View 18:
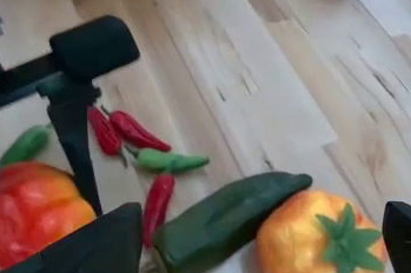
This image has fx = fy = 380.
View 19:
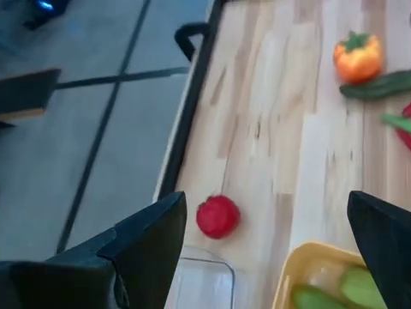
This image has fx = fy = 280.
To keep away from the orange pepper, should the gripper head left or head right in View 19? left
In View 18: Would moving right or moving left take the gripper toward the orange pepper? left
